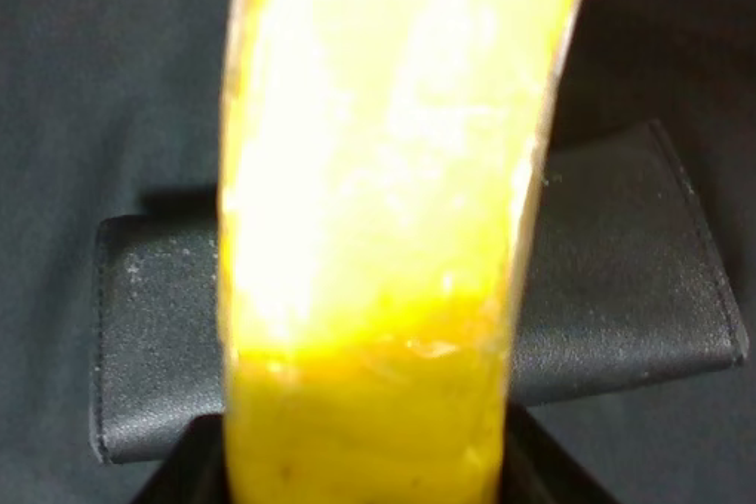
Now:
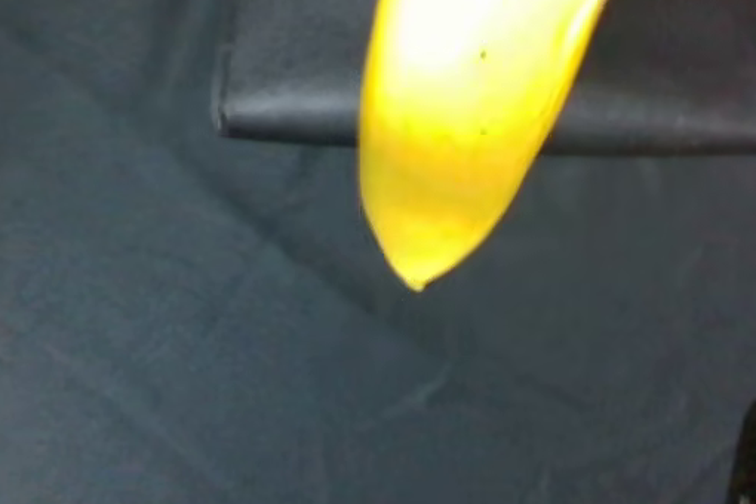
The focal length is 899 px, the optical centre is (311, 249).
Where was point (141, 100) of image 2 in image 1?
[28, 429]
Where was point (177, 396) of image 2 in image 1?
out of view
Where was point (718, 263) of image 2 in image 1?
[716, 494]
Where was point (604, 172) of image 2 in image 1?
[559, 414]
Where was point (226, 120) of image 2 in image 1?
[106, 450]
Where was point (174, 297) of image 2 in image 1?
out of view
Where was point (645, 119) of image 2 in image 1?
[583, 361]
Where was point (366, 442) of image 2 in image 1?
out of view
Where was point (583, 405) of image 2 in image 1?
out of view
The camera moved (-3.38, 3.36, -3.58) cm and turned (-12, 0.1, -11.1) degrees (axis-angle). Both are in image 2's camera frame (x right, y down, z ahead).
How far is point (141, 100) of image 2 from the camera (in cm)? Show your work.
In image 1: (28, 429)
Lens distortion: small
Without the rotation = (28, 429) rotated by (12, -0.1, 11.1) degrees = (19, 183)
Disparity in x = 19 - 141 = -122 px
Pixels from centre = 19 - 311 = -292 px
Depth = (focal length * move right - pixels from centre * move ahead) / disparity = (899 * (-3.38) - (-292) * (-3.58)) / (-122) = (-3038.62 - 1045.36) / (-122) = -4083.98 / (-122) = 33.5 cm
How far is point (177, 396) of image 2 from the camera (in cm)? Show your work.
In image 1: out of view, so can't triangulate
Depth by eye: about 37.0 cm
